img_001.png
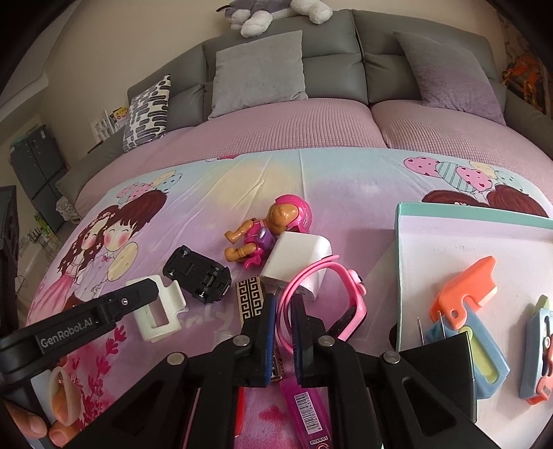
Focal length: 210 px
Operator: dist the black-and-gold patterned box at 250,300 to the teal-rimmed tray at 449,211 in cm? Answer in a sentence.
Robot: The distance is about 18.0 cm.
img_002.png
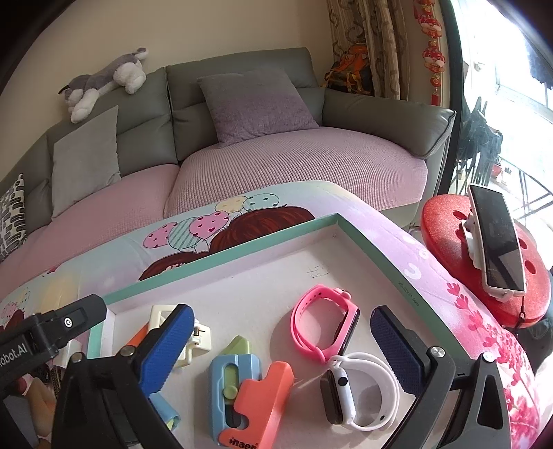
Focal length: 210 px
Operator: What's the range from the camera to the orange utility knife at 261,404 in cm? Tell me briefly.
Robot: 10.5 cm from the camera.
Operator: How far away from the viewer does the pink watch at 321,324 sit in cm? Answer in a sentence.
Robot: The depth is 16.3 cm.
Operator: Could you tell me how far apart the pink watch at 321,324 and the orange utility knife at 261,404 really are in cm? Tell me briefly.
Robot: Looks like 8.1 cm.
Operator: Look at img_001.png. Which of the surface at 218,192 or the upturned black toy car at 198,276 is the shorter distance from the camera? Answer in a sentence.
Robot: The upturned black toy car at 198,276 is in front.
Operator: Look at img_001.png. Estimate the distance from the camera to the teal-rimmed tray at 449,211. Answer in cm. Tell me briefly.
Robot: About 13.8 cm from the camera.
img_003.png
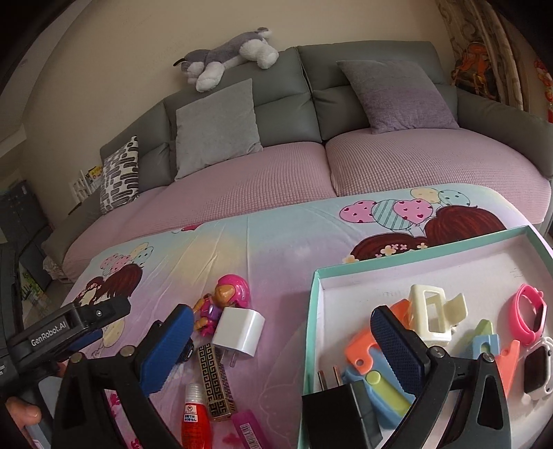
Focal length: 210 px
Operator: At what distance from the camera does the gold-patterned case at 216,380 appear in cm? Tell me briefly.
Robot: About 15.7 cm.
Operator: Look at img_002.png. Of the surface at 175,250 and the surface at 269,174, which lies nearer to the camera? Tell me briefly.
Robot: Closer: the surface at 175,250
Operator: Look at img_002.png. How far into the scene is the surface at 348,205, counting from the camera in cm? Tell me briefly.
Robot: Around 30.3 cm.
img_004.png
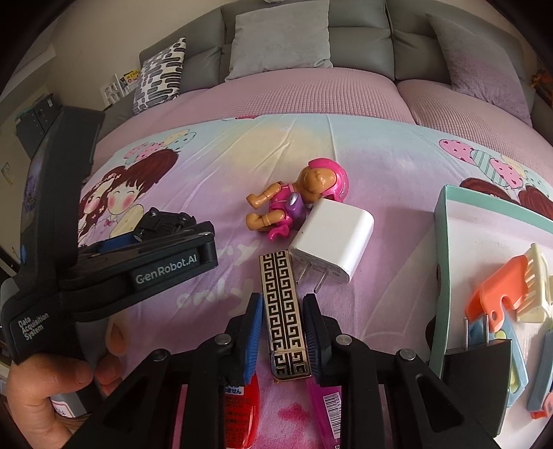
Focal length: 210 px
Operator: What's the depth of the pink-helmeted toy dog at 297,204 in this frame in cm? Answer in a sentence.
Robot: I'd say 14.2 cm.
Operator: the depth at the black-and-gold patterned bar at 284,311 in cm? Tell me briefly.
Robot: About 11.4 cm.
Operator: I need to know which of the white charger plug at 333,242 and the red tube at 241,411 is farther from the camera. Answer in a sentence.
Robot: The white charger plug lies farther out.
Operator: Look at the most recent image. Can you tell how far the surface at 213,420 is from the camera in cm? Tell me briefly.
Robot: Estimated at 3.9 cm.
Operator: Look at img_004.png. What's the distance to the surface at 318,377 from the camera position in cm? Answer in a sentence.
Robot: It's about 6.5 cm away.
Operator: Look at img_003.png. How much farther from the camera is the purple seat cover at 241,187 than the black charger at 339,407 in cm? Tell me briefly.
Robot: About 42.9 cm further away.
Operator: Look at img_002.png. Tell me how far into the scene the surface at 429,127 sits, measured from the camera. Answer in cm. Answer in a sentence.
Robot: I'd say 51.3 cm.
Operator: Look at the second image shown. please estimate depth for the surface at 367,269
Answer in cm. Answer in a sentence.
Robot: It's about 19.3 cm away.
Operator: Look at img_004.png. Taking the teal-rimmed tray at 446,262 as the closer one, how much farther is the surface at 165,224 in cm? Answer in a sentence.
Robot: I'd say 7.0 cm.
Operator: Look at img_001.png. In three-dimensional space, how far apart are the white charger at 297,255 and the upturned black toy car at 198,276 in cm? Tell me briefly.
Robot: Best guess: 8.1 cm.
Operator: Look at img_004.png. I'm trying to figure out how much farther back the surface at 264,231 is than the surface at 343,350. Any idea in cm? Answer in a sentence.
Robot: My estimate is 9.5 cm.
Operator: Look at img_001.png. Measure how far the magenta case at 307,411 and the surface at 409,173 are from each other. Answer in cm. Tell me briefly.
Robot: Approximately 26.9 cm.
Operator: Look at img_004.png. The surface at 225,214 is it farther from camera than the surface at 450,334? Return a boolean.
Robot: True
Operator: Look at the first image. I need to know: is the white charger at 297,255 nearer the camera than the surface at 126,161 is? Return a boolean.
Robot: True
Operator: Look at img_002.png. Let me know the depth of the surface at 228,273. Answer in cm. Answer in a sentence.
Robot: The depth is 21.2 cm.
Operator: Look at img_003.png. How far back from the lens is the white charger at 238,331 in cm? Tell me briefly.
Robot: About 18.1 cm.
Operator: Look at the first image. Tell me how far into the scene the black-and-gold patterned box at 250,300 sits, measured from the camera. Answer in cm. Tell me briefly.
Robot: 14.8 cm from the camera.
